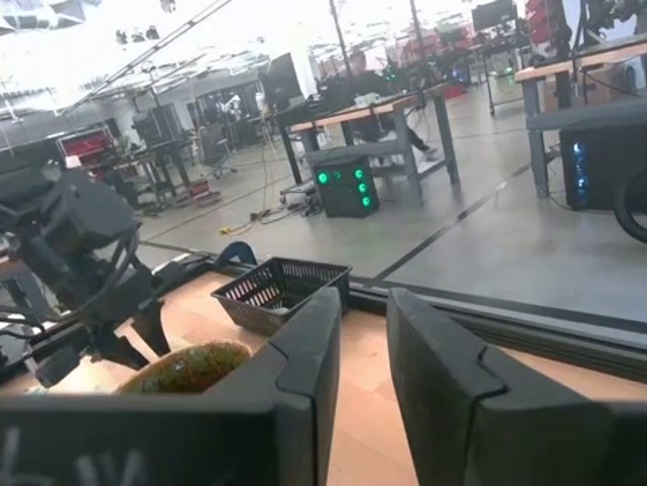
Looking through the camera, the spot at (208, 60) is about 16 feet away.
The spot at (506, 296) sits 7 feet from the camera.
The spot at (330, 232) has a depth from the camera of 12 feet.
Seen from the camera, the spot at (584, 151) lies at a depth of 9 feet.
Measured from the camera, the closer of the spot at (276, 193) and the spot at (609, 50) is the spot at (609, 50).
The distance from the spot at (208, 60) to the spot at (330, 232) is 8 feet.
